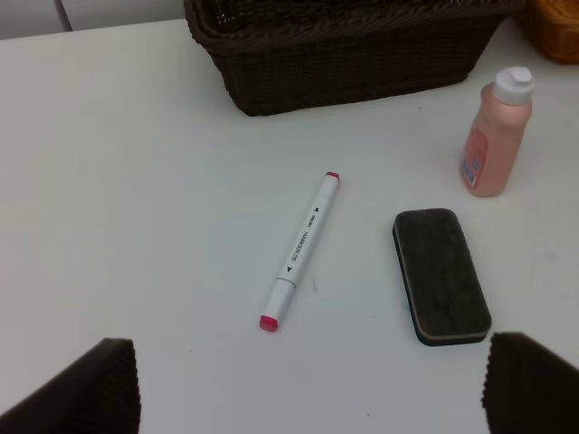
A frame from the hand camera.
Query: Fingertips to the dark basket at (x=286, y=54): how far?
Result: 40.2 centimetres
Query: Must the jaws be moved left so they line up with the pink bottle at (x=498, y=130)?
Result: no
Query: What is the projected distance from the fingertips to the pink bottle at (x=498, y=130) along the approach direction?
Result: 31.5 centimetres
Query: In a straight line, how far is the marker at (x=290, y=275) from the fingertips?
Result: 31.2 centimetres
